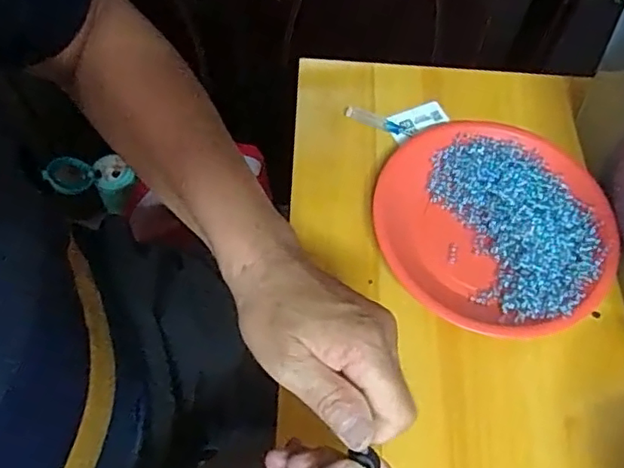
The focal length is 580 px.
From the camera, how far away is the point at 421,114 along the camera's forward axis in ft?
1.830

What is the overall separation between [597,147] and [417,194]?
25.6 centimetres

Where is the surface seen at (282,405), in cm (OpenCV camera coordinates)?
(-2.1, 12.3, 41.8)

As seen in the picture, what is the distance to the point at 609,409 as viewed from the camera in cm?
43.1

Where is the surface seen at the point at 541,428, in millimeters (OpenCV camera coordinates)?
(165, 140, 420)

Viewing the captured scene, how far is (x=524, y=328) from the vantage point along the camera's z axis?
1.408ft

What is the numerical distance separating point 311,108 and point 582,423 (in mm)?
477

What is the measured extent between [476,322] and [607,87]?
0.322 m

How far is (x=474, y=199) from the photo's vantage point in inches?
19.50

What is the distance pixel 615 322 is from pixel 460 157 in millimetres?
183

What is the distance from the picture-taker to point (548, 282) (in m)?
0.453

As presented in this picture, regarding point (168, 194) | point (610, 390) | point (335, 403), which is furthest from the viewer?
point (610, 390)

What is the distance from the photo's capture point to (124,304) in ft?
1.541

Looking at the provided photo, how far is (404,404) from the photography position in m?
0.310

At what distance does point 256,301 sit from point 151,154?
12.3cm

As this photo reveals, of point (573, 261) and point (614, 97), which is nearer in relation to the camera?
point (573, 261)

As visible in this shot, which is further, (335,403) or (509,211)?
(509,211)

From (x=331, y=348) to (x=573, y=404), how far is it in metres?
0.227

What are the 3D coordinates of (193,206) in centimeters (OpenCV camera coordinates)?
(-7.4, -1.7, 36.3)

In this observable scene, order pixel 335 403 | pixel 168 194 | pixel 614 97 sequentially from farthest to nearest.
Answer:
pixel 614 97 → pixel 168 194 → pixel 335 403

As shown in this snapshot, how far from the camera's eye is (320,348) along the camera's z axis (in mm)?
310

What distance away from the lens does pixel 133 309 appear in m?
0.471
